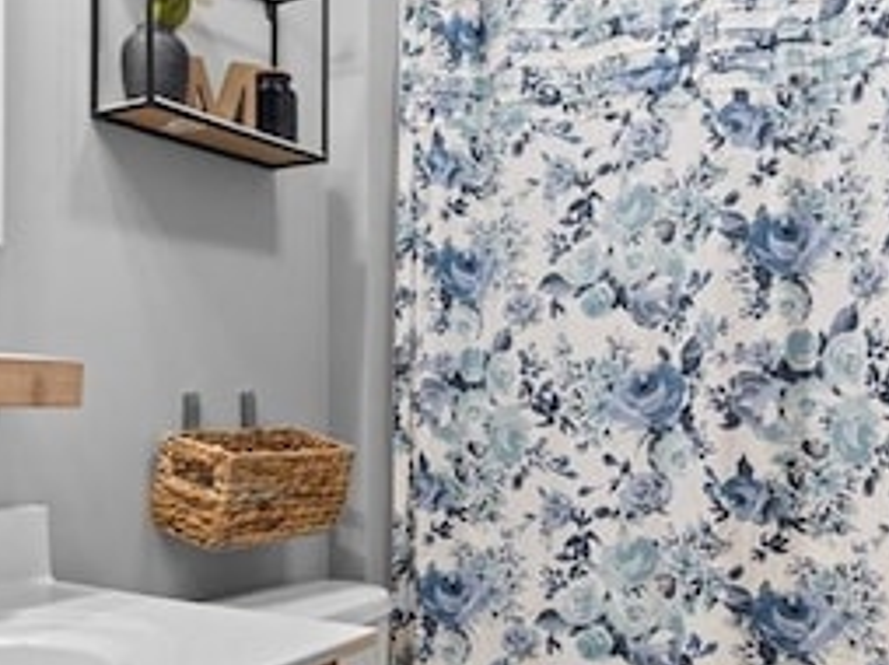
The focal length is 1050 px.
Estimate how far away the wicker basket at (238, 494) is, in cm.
158.5
